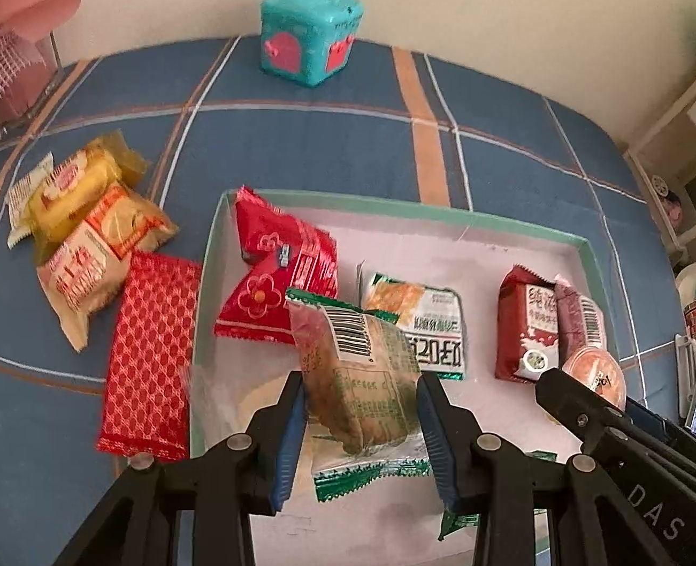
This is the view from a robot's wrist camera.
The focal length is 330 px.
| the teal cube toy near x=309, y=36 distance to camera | 220 millimetres |
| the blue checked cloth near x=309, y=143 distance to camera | 237 millimetres |
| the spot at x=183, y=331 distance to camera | 164 millimetres |
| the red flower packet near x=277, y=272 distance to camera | 146 millimetres |
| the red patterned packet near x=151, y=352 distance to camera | 153 millimetres |
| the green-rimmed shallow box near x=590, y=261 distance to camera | 224 millimetres |
